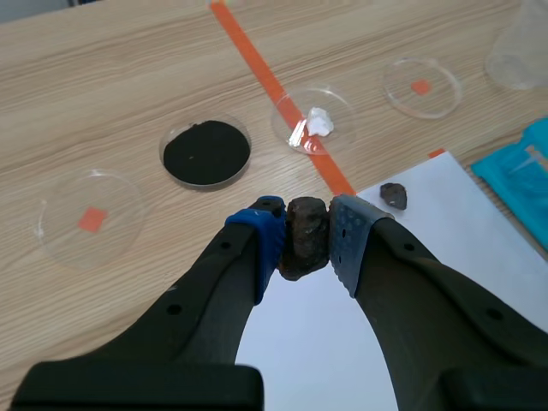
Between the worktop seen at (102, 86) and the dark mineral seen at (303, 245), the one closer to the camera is the dark mineral.
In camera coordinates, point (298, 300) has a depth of 27.1 cm.
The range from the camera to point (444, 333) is 7.9 cm.
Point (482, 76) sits 40.0 cm from the camera.
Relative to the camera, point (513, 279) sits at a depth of 28.9 cm.
